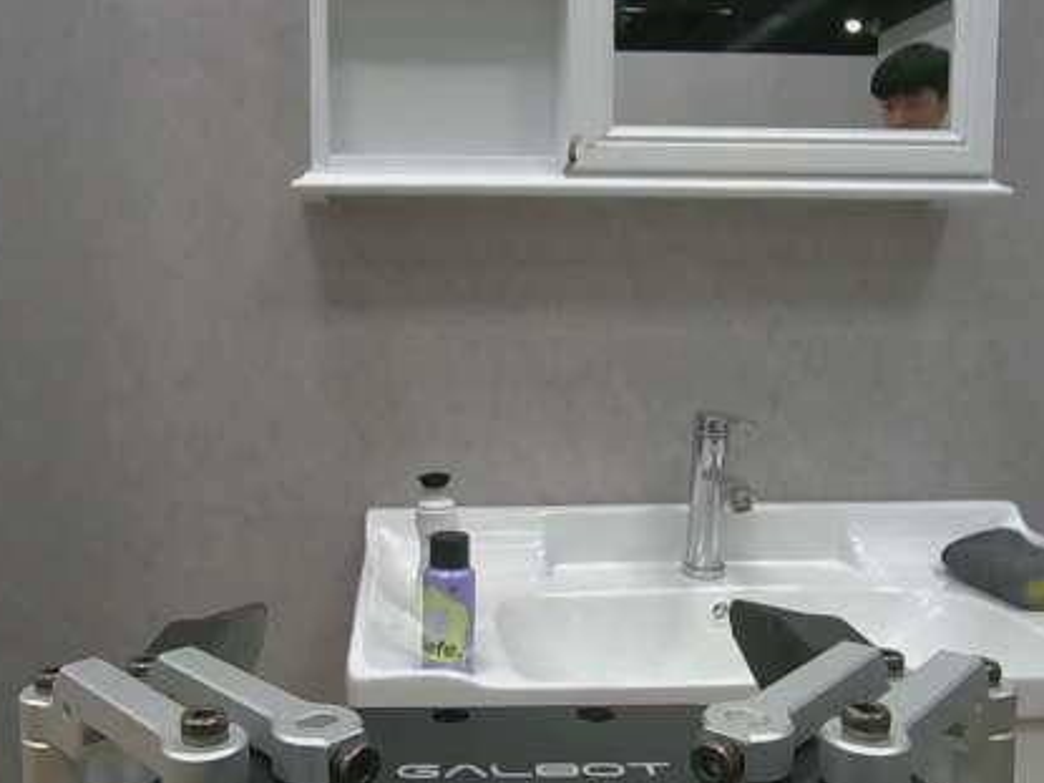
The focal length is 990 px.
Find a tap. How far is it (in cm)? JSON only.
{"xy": [715, 494], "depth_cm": 112.0}
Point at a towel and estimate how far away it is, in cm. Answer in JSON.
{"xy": [1020, 567], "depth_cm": 104.0}
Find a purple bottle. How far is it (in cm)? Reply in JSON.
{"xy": [446, 597], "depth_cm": 80.9}
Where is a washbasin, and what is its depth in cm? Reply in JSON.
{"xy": [622, 638], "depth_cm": 108.0}
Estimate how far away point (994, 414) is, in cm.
122.8
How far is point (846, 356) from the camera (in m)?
1.21
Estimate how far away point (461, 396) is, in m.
1.18
